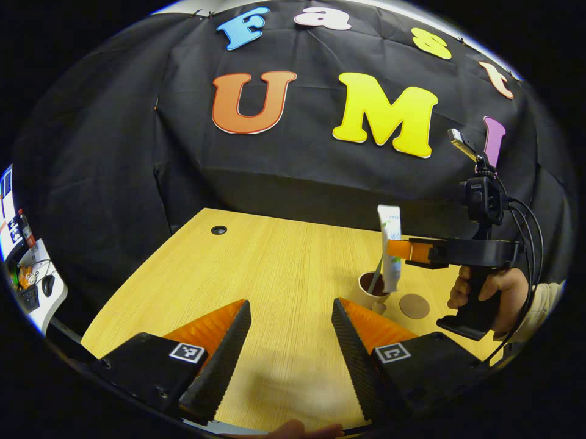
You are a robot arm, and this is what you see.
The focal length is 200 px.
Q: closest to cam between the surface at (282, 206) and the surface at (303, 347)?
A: In this photo, of the surface at (282, 206) and the surface at (303, 347), the one closer to the camera is the surface at (303, 347).
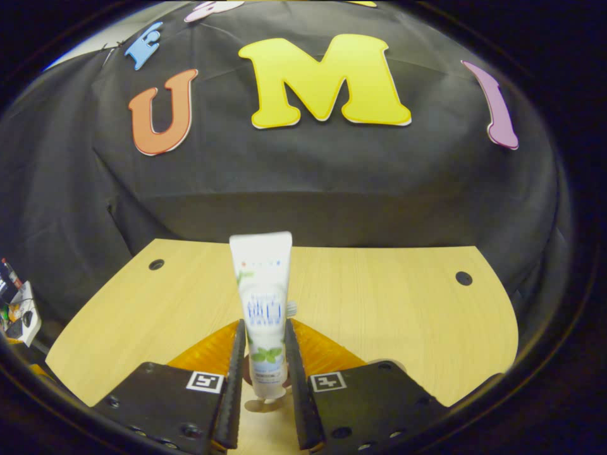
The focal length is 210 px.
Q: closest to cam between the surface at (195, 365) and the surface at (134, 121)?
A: In this photo, of the surface at (195, 365) and the surface at (134, 121), the one closer to the camera is the surface at (195, 365).
